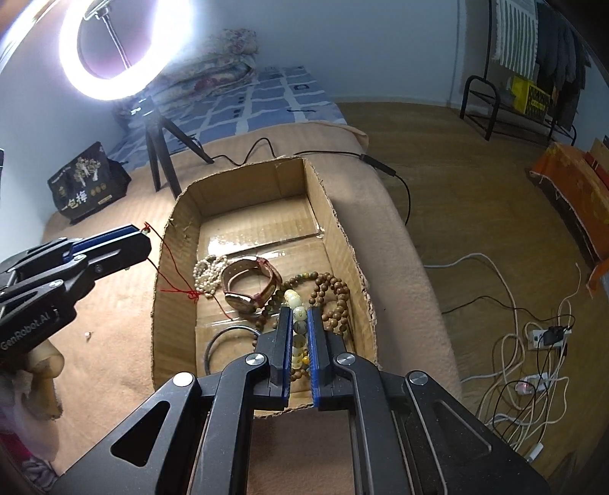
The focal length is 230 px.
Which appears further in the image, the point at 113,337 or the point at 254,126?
the point at 254,126

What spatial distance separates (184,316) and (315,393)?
7.41 inches

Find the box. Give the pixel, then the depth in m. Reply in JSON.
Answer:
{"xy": [339, 233], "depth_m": 0.200}

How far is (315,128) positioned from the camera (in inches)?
17.72

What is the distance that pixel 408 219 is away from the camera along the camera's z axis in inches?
27.79

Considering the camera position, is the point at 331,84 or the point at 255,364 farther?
the point at 331,84

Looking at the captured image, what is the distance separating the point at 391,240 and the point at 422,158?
87.8 centimetres

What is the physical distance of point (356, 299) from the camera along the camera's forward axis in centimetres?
17.8

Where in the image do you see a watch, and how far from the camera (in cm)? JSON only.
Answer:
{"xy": [247, 284], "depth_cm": 24.4}

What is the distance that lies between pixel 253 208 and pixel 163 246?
0.434 ft

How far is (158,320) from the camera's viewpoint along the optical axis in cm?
17.3

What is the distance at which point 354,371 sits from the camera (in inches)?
2.84

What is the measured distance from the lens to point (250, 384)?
68mm

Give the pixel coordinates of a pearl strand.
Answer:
(208,275)

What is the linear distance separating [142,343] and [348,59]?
66.17 inches

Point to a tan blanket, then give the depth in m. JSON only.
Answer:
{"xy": [114, 343], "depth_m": 0.217}

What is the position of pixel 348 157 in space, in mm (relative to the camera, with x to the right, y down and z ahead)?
(85, -166, 377)

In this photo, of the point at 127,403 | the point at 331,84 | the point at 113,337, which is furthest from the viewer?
the point at 331,84

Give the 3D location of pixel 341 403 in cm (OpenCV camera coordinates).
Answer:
(1.4, 5.1, 6.7)

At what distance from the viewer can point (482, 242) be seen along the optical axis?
60.7 cm

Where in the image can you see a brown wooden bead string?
(331, 293)

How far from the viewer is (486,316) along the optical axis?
0.469m

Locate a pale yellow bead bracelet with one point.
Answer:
(299, 318)
